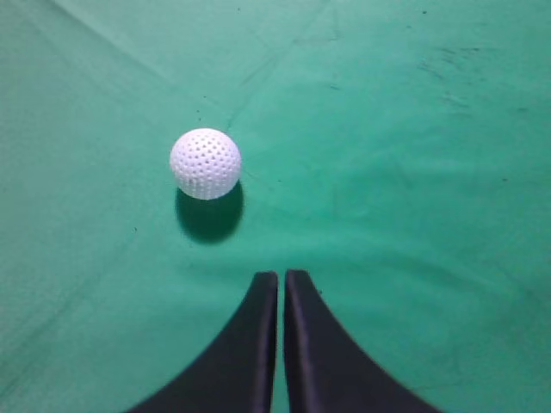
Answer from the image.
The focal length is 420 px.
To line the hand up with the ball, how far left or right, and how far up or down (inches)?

left by 1.6 inches and up by 0.4 inches

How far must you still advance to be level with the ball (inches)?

4.4 inches

